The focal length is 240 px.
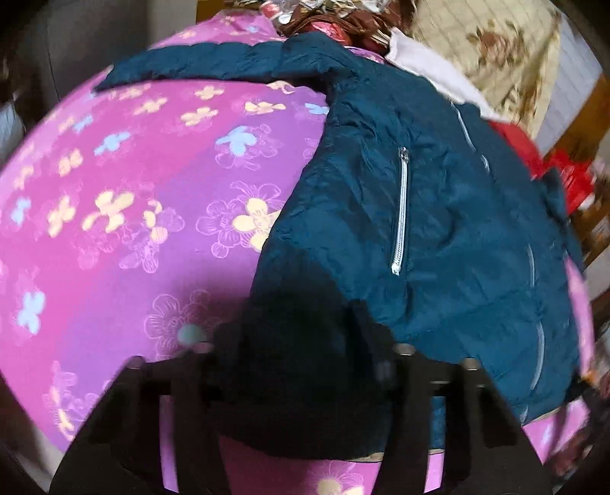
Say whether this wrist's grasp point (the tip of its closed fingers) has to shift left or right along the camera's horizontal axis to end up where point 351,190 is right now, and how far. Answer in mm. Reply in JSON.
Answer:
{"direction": "right", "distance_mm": 33}

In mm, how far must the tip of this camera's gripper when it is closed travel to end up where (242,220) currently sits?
71

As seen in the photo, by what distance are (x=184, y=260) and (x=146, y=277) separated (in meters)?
0.028

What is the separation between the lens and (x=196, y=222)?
5.73 inches

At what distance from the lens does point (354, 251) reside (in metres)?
0.127

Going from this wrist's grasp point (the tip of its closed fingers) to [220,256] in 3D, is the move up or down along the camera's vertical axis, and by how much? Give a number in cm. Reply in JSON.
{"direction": "up", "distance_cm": 3.1}

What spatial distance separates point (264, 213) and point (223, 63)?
29.6cm

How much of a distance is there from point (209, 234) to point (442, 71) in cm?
79.3

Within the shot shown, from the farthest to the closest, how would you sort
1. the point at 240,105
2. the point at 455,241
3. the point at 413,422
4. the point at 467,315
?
the point at 240,105 → the point at 455,241 → the point at 467,315 → the point at 413,422

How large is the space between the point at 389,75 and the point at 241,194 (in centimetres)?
39.1

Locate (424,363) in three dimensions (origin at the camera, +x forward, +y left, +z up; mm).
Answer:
(67, -43, -40)

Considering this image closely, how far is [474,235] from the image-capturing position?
16.1 cm

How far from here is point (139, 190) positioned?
0.485 ft

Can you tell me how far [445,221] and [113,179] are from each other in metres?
0.283

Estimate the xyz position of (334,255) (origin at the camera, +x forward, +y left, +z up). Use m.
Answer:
(0.123, -0.017, -0.003)

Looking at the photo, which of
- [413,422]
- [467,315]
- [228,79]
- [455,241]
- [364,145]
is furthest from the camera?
[228,79]

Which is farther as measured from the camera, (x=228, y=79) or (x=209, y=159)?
(x=228, y=79)

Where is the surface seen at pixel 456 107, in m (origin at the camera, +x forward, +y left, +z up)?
(0.401, -0.377, 0.346)

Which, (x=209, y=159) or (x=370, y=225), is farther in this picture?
(x=209, y=159)

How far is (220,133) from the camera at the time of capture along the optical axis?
0.636 ft

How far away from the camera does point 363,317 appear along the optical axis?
9.6cm

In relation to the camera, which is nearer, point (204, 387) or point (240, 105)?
point (204, 387)

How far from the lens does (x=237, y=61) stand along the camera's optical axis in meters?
0.267

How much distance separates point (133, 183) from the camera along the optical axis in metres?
0.150

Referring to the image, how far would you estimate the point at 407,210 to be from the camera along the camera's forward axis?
0.548ft

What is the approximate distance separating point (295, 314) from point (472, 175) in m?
0.259

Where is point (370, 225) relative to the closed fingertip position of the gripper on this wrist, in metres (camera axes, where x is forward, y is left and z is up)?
(0.012, -0.043, 0.050)
